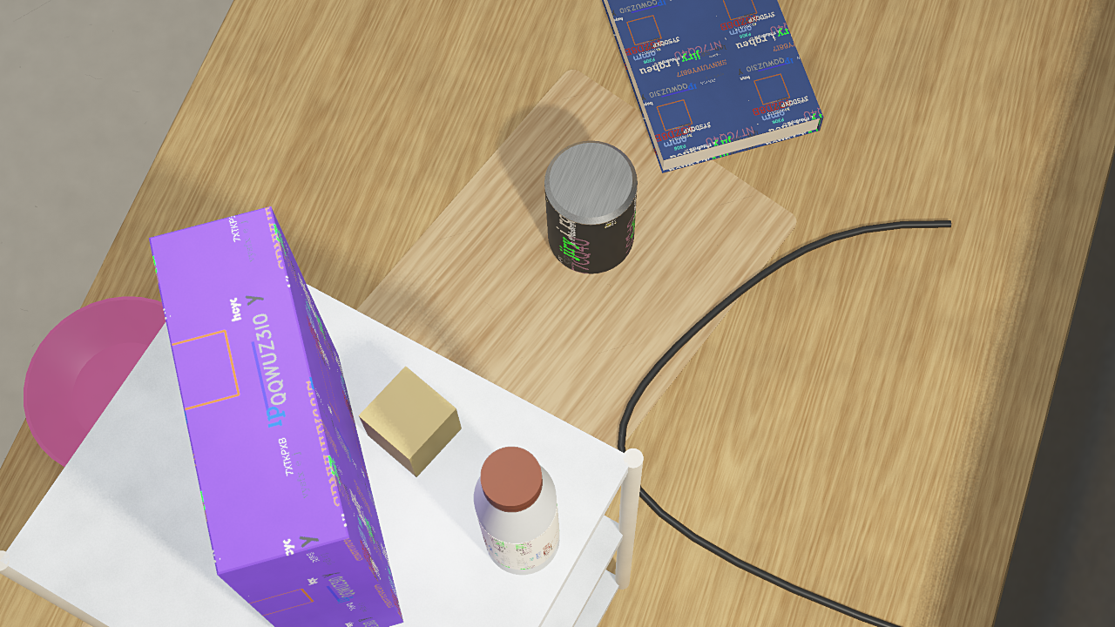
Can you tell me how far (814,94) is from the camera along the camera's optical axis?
1351 mm

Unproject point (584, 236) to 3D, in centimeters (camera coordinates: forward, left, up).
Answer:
(124.4, -2.2, 6.2)

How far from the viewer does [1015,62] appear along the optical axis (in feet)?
4.55

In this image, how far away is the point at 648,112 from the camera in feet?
4.42

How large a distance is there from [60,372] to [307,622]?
22.93 inches

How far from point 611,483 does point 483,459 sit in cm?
7.5

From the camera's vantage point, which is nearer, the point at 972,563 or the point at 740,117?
the point at 972,563

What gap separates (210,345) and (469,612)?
0.25 m

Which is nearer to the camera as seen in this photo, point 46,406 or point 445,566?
point 445,566

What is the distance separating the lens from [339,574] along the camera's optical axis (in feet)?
2.36

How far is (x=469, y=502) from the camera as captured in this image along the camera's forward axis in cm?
88.5

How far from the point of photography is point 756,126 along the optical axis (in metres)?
1.34

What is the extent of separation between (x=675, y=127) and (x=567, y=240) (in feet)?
0.52

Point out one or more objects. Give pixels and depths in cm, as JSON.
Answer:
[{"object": "bottle", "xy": [517, 511], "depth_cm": 75.8}, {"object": "can", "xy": [591, 206], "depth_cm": 122.2}]

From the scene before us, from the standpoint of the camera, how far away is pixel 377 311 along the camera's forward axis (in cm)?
131.2

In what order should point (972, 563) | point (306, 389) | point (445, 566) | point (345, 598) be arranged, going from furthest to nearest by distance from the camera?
1. point (972, 563)
2. point (445, 566)
3. point (345, 598)
4. point (306, 389)

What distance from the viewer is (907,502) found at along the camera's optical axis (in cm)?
124.4

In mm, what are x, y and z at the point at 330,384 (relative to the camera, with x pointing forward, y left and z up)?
(794, 116, -36)
